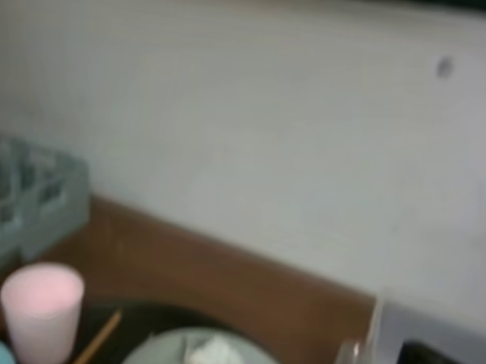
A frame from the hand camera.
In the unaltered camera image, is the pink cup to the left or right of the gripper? Left
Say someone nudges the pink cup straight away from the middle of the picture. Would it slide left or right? Left
